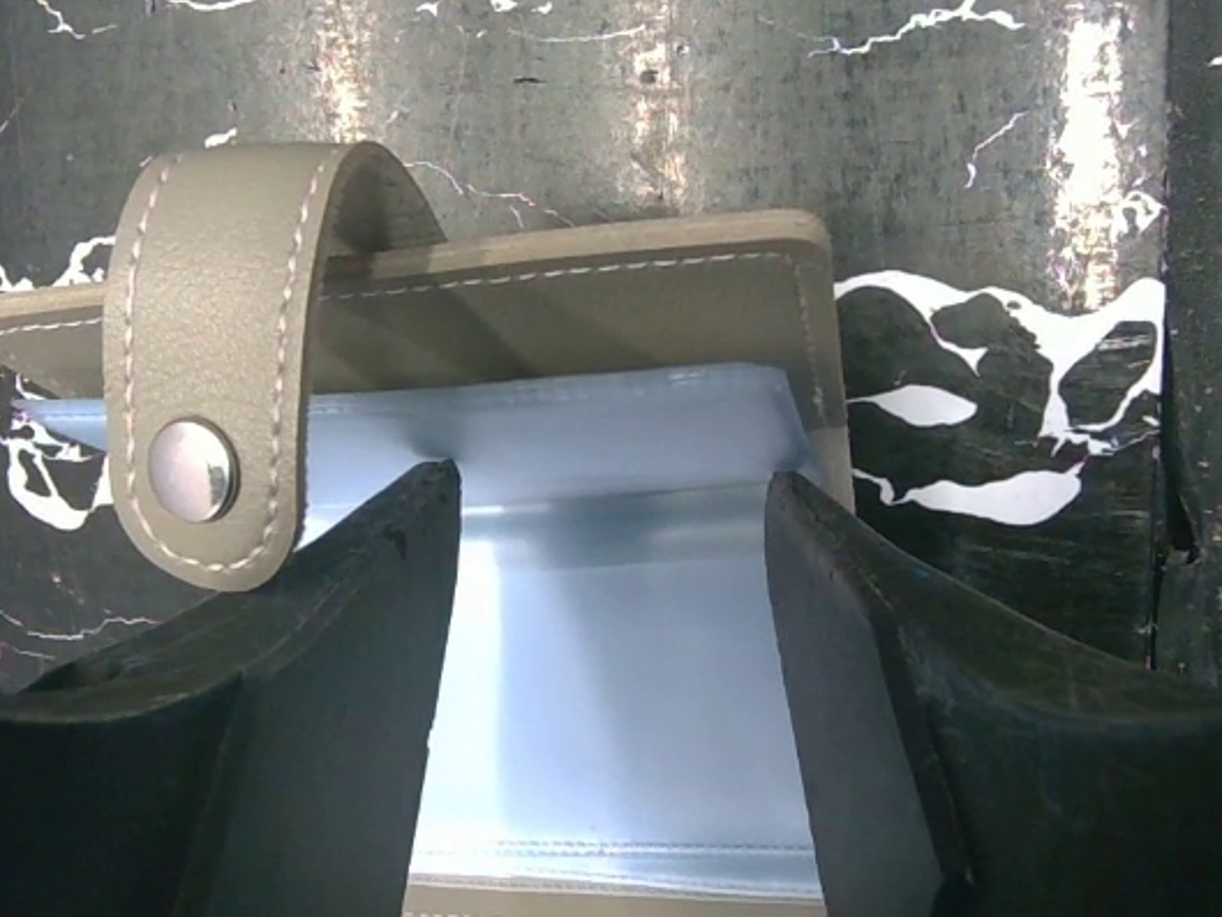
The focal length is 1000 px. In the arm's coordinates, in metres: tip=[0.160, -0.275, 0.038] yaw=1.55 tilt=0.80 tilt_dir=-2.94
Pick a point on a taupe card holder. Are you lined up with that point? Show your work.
Taupe card holder: pixel (289, 292)
Spot straight below the gripper: (609, 487)
Error right in the picture ~ -0.016 m
Error up in the picture ~ 0.031 m
Picture right, in the arm's axes = (cos(yaw), sin(yaw)) = (cos(1.55), sin(1.55)) = (0.021, 1.000)
Picture up, in the arm's axes = (-sin(yaw), cos(yaw)) = (-1.000, 0.021)
Move = error right * picture right + error up * picture up = -0.016 * (0.021, 1.000) + 0.031 * (-1.000, 0.021) = (-0.031, -0.015) m
New position = tip + move = (0.160, -0.275) + (-0.031, -0.015) = (0.129, -0.290) m
Length of the move = sqrt((-0.031)**2 + (-0.015)**2) = 0.034 m
Lined up (within 0.02 m)? 0.034 >= 0.02, so no
